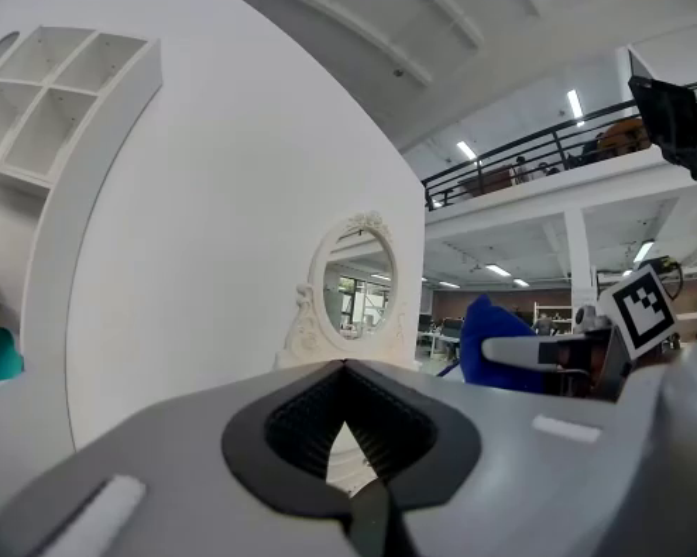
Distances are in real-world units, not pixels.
est. distance pixel (181, 322) to pixel (457, 294): 6.62 m.
Euclidean pixel (459, 236)–pixel (339, 215): 2.98 m.
depth at pixel (459, 236): 3.29 m.
pixel (457, 294) farther than pixel (188, 364) by: 5.38 m.
pixel (416, 182) camera depth: 1.40 m.
depth to pixel (181, 322): 0.64 m.
nearer item, pixel (505, 233) vs pixel (339, 215): Pixel (339, 215).
